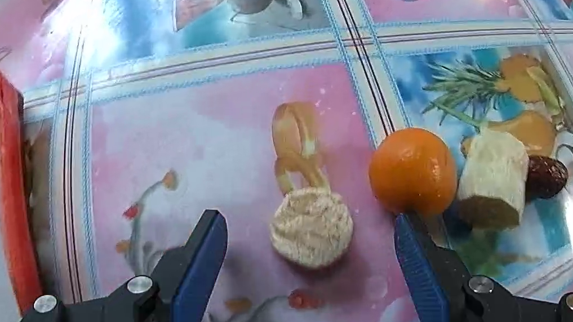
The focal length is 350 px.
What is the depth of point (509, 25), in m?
0.20
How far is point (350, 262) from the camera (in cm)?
13.0
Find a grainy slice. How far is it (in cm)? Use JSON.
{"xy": [312, 222], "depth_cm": 11.5}
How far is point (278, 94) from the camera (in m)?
0.16
